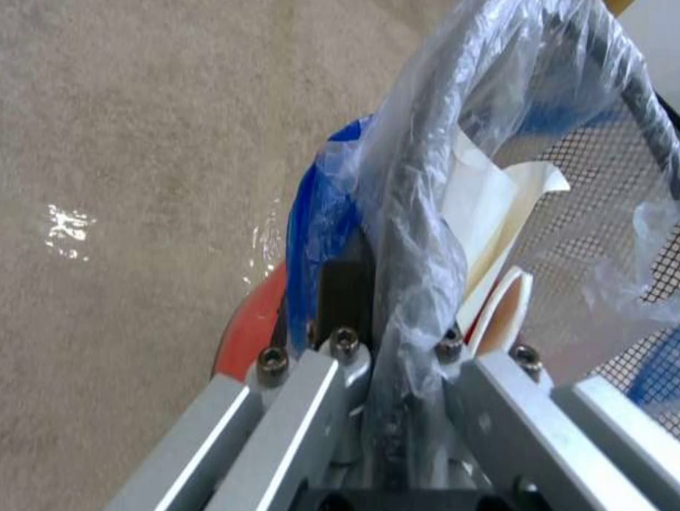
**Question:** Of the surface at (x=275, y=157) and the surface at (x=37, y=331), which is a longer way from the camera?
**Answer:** surface at (x=275, y=157)

